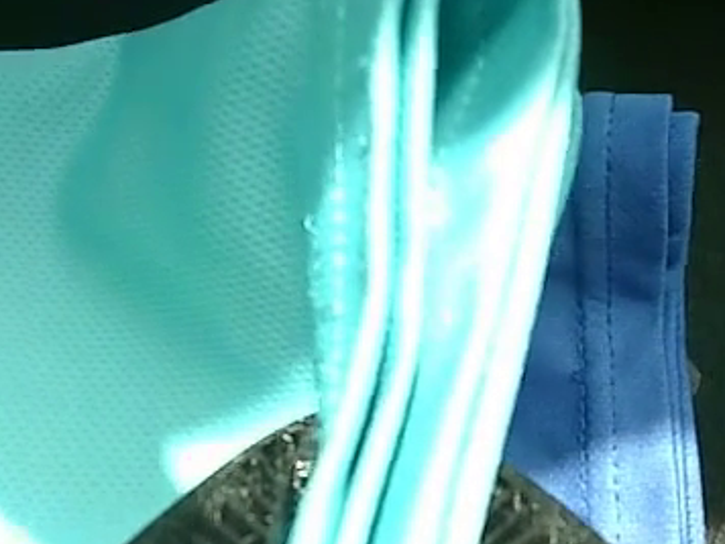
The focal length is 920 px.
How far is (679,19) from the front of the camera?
247mm

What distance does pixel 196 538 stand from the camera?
0.103 m

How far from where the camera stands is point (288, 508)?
10.9cm

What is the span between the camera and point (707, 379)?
0.216 metres

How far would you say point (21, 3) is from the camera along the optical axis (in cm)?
22.5

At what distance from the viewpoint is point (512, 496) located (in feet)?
0.352

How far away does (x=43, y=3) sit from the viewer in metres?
0.225

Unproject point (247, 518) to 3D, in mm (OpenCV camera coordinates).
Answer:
(-13, 28, 107)

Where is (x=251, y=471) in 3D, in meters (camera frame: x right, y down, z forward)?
(-0.014, 0.025, 0.114)

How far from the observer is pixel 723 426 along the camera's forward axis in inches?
8.37

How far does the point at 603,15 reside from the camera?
244 millimetres

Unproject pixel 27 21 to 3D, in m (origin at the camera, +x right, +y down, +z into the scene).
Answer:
(-0.077, -0.058, 0.223)
